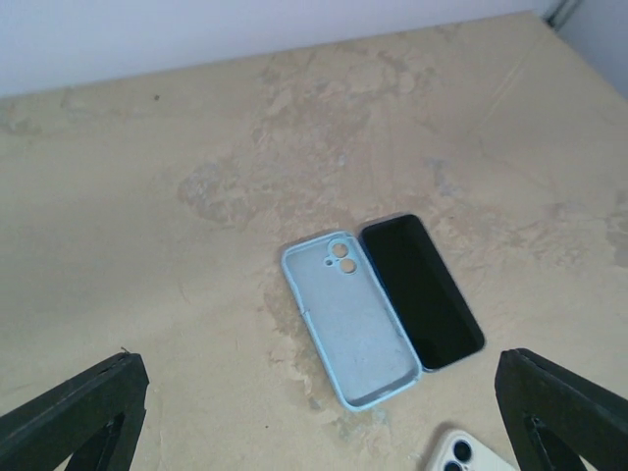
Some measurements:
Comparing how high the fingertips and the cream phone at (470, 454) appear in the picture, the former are higher.
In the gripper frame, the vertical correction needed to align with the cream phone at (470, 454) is 22 cm down.
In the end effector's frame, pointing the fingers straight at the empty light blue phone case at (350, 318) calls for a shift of 3 cm right and 15 cm down.
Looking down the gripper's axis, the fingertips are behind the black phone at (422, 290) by 24 cm.
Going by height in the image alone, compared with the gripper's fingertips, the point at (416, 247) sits higher.
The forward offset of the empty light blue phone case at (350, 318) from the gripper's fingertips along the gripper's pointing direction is 21 cm.
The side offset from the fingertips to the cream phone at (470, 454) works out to 12 cm right.
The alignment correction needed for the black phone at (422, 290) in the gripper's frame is 10 cm right and 13 cm down.
